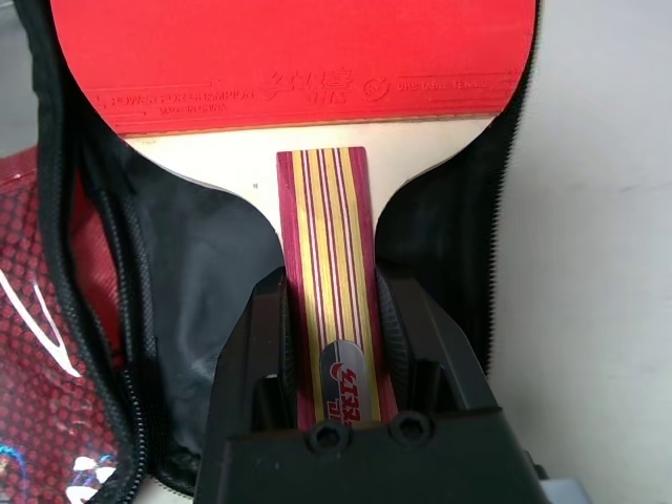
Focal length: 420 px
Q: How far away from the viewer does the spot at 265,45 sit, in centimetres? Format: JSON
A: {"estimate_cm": 11.9}
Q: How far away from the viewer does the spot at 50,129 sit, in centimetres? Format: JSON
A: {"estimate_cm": 14.7}
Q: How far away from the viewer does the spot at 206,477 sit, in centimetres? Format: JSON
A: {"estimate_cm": 6.4}
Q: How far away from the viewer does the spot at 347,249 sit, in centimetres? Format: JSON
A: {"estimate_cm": 11.8}
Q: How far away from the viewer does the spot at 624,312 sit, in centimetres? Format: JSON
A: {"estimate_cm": 14.5}
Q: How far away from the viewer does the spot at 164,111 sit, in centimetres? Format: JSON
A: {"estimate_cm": 11.8}
